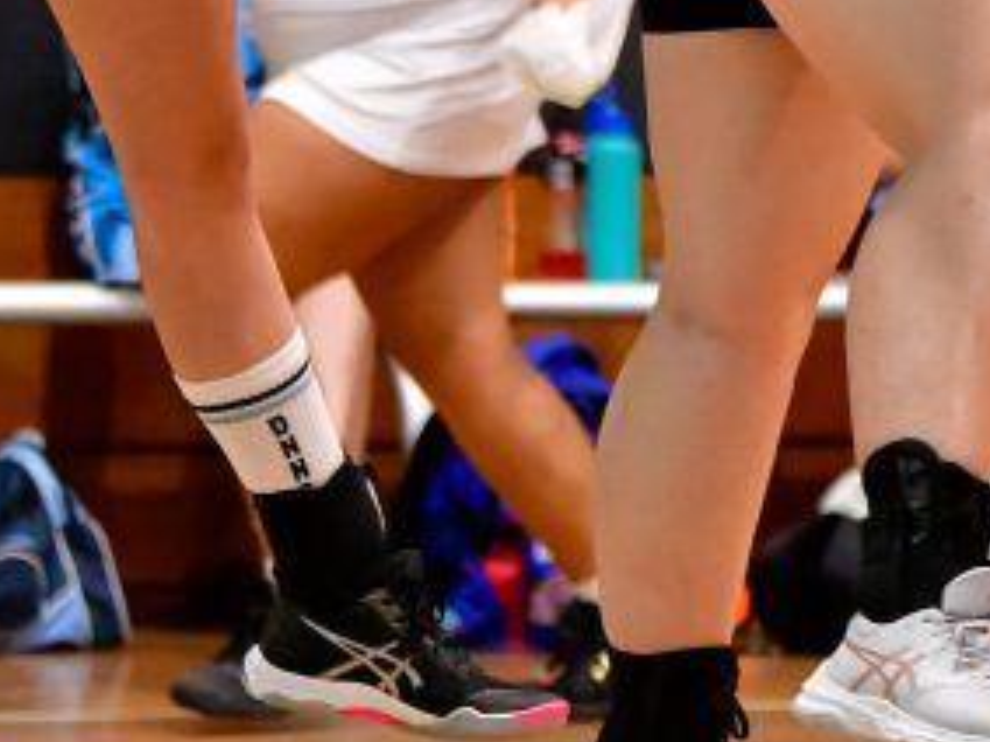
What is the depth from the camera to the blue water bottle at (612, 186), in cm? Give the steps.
Edges: (610, 89), (608, 284)
Physical span across the line of sight ≈ 35.0 cm
Apparent span = √((610 − 608)² + (284 − 89)²) = 195 px
Focal length ≈ 9090 px
Depth = focal length × physical span / apparent span = 9090 × 35.0 / 195 = 1631.5 cm
